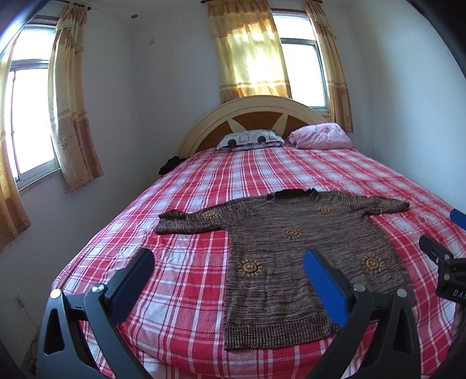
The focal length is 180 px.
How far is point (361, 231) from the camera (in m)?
0.36
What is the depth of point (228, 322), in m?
0.24
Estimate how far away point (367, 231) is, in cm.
35.1
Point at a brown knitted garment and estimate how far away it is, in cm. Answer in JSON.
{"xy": [272, 305], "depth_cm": 25.7}
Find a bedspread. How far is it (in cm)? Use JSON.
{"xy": [172, 329], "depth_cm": 23.7}
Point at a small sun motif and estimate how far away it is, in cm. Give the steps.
Position in the image: (248, 267)
Edges: (236, 268), (263, 268)
Size in the image = 263 − 236 = 27 px
Physical size ≈ 5.5 cm
Depth = focal length × physical size ÷ size in the image = 180 × 5.5 ÷ 27 = 36.7 cm
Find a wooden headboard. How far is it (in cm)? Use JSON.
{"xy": [282, 115], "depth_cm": 170.4}
